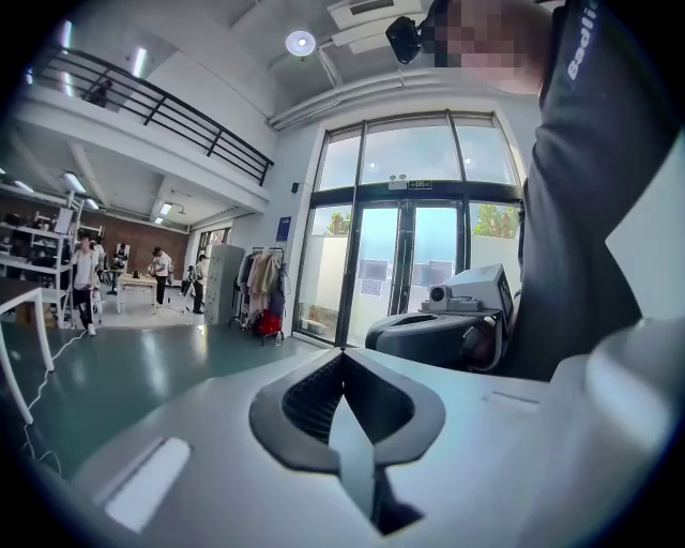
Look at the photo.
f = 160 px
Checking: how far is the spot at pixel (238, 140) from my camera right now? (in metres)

2.323 m.

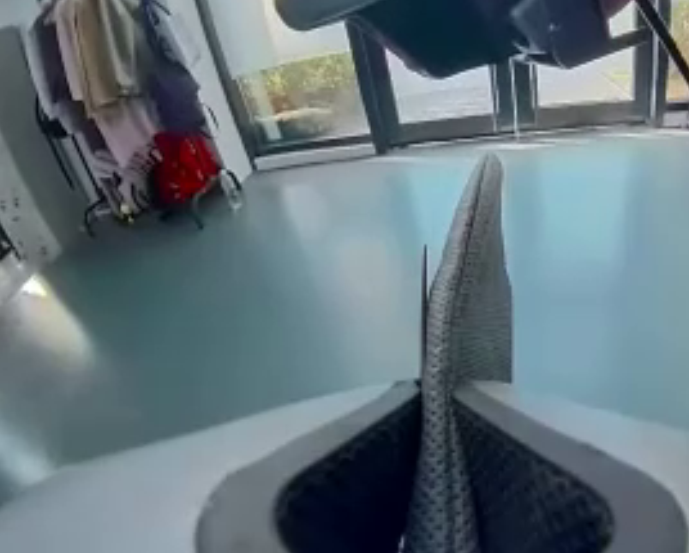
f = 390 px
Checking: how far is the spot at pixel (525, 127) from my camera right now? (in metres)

1.887 m.

